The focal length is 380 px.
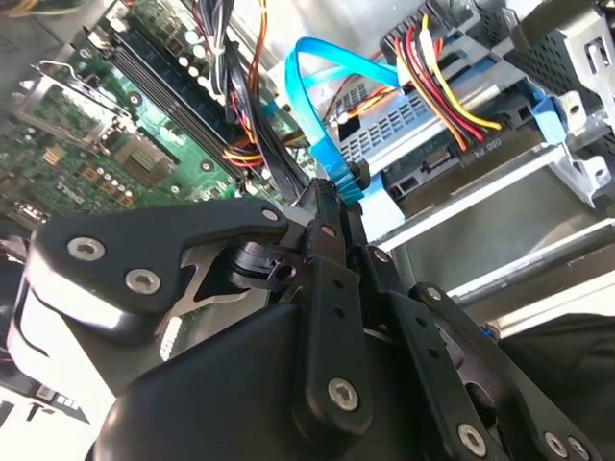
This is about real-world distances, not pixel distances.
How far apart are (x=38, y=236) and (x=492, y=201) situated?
0.830 feet

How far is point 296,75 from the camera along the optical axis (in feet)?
0.523

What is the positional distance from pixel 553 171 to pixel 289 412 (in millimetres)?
234

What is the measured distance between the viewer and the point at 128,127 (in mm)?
308

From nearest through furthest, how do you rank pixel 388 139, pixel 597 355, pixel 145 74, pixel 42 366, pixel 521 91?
pixel 42 366
pixel 521 91
pixel 388 139
pixel 145 74
pixel 597 355

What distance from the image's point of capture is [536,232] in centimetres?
21.5

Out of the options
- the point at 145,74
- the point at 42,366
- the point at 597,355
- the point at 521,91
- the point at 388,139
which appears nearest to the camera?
the point at 42,366

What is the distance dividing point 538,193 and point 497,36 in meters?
0.094

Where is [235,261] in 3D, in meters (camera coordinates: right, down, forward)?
(-0.020, 0.009, 0.107)

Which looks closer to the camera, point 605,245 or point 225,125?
point 605,245

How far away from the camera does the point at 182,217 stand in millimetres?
90

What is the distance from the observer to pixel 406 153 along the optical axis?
18.2 cm

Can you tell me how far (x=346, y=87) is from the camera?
0.268m

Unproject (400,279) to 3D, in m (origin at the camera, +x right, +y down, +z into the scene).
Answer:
(0.030, 0.016, 0.120)

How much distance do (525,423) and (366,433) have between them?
3.9 centimetres

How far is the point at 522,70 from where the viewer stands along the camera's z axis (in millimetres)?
169

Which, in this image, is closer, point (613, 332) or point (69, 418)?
point (69, 418)

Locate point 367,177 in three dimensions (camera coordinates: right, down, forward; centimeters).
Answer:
(2.6, -2.1, 15.8)

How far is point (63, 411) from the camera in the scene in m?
0.287

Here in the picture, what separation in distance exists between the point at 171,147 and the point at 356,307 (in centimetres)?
27.7

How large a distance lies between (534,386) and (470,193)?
10.5 cm

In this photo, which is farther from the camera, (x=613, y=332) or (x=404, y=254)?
(x=613, y=332)

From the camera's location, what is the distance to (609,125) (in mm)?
158
